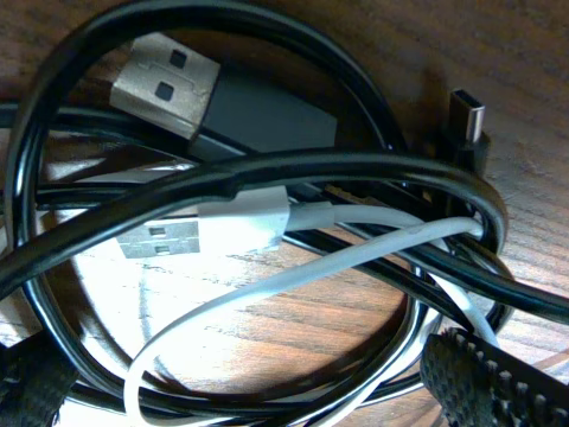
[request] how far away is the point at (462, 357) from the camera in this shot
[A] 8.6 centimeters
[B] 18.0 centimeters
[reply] [A]
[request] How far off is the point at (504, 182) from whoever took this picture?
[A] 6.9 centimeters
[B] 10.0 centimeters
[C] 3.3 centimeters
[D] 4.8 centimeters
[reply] [B]
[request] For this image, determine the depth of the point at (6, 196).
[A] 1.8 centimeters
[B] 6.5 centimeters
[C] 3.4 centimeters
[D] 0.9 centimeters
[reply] [B]
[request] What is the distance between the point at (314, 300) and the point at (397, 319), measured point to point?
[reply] 3.0 centimeters
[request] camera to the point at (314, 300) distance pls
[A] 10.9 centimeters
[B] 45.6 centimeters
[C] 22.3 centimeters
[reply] [A]
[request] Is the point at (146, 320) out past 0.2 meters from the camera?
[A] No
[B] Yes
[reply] [A]
